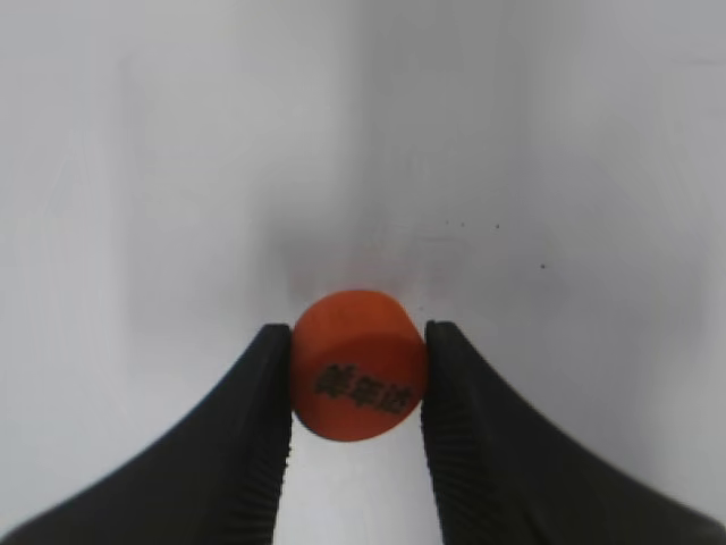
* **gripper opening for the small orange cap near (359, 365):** 1 inch.
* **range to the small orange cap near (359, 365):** 4 inches.
